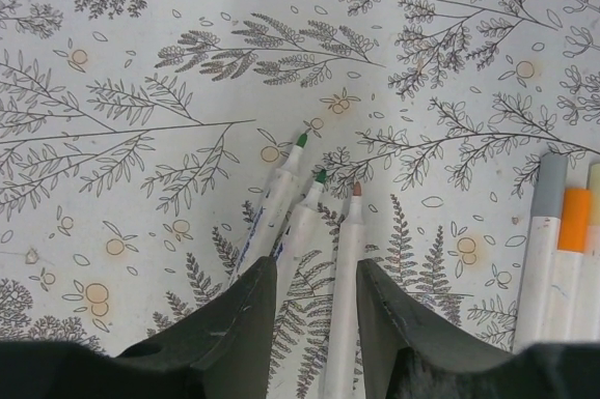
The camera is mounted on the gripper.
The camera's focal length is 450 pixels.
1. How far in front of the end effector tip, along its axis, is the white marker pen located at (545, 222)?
5.2 cm
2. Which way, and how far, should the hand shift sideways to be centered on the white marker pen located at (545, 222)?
10.8 cm right
